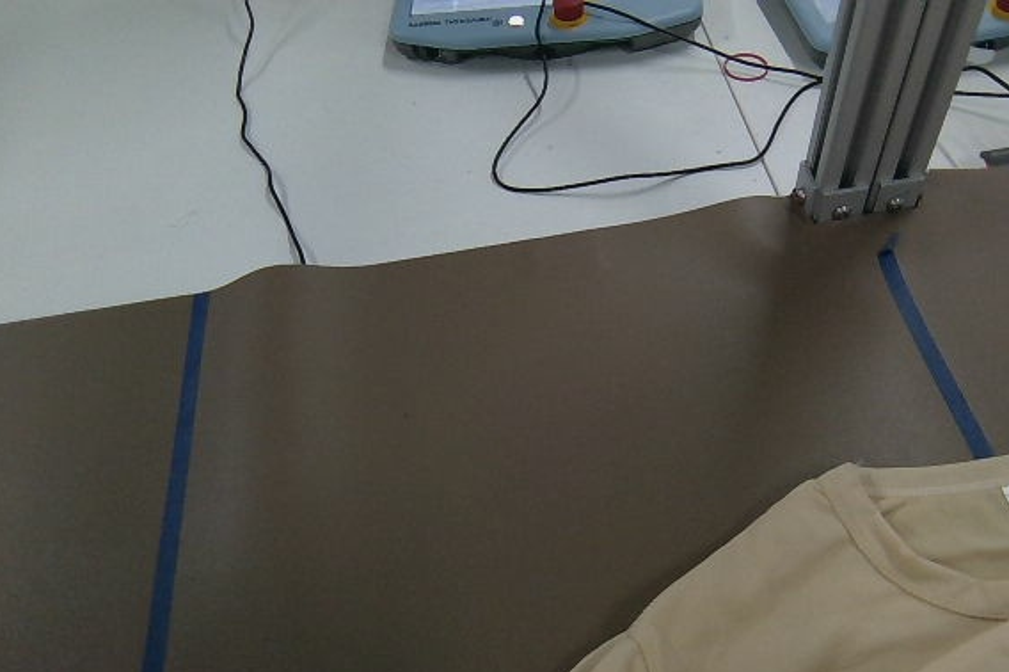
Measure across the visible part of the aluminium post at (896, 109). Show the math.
Physical size ~ 6.9 cm
Edges: (819, 90), (943, 122)
Size in pixels = sqrt((943 - 819)**2 + (122 - 90)**2) = 128 px
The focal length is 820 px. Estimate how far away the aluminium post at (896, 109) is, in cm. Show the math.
Distance = focal length * physical size / size in pixels = 820 * 6.9 / 128 = 44.2 cm
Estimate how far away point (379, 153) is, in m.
0.73
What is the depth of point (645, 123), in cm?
72.3
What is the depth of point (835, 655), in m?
0.35
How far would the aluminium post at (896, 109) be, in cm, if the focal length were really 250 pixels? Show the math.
Distance = focal length * physical size / size in pixels = 250 * 6.9 / 128 = 13.5 cm
